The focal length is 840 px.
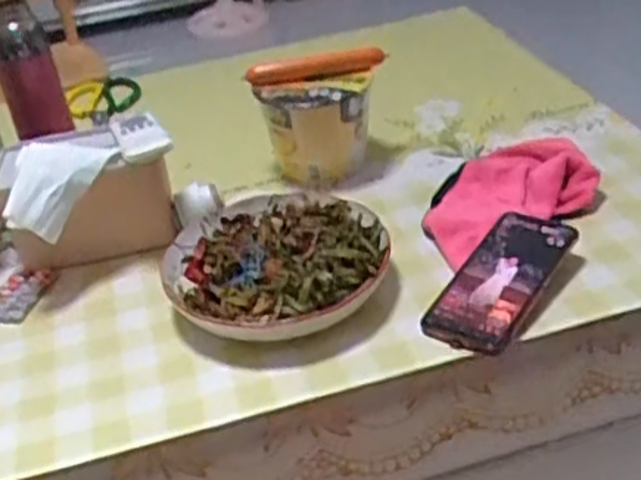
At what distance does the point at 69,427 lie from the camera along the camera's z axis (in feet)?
2.179

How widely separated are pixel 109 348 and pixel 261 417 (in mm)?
172

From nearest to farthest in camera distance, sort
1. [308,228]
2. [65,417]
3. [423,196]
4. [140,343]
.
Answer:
[65,417]
[140,343]
[308,228]
[423,196]

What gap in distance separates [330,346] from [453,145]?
377mm

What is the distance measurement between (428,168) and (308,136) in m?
0.145

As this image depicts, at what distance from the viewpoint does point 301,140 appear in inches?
36.52

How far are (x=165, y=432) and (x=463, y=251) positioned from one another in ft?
1.149

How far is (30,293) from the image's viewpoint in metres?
0.839

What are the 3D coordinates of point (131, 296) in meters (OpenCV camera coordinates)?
(-0.182, 0.055, 0.807)

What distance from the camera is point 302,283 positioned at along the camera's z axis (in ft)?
2.421

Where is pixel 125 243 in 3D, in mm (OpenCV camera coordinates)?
(-202, 4, 869)

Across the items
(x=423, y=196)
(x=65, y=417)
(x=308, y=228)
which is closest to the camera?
(x=65, y=417)

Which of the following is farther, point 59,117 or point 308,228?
point 59,117

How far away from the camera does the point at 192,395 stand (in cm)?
69.0

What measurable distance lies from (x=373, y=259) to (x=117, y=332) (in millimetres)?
244

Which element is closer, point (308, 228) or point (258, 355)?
point (258, 355)

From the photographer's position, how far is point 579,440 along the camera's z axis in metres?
0.835

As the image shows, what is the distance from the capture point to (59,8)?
2.111m

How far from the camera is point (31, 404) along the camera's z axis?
0.696m

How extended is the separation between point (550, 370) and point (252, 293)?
26.9 centimetres

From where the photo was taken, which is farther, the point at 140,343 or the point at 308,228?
the point at 308,228

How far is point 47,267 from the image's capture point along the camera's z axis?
0.862 m

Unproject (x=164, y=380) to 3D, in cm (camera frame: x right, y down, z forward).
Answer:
(-13.1, 11.8, 70.4)
